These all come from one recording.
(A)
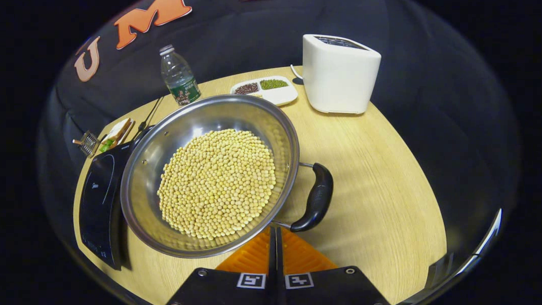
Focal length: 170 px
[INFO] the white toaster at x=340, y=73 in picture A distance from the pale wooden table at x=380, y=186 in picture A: 7.9 inches
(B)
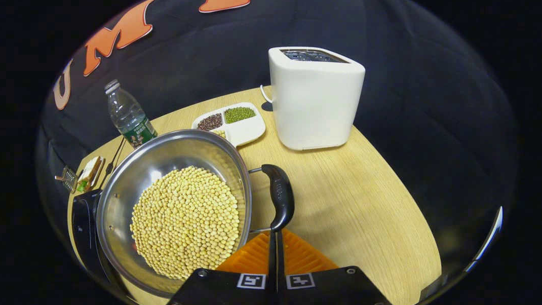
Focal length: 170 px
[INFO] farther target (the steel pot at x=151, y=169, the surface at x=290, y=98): The steel pot at x=151, y=169
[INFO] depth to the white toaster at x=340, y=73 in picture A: 8.6 inches
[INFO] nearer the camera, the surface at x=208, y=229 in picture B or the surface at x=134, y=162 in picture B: The surface at x=208, y=229 in picture B
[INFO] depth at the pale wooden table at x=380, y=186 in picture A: 7.8 inches
